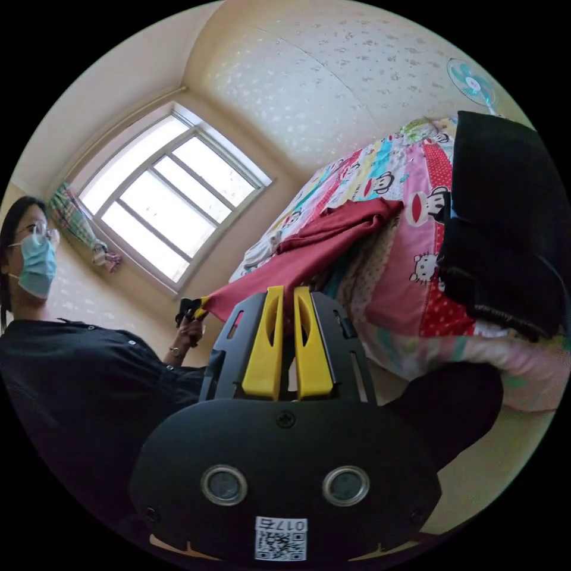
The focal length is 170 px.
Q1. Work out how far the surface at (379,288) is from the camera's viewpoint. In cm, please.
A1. Estimated at 35.1 cm.

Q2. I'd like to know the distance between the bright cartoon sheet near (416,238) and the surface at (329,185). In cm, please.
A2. I'd say 103.8 cm.

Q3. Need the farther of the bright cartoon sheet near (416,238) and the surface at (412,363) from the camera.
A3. The bright cartoon sheet near (416,238) is further away.

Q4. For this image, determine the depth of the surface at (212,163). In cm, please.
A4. That's 170.0 cm.

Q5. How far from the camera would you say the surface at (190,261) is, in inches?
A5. It's 68.5 in away.

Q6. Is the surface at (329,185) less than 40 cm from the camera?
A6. No

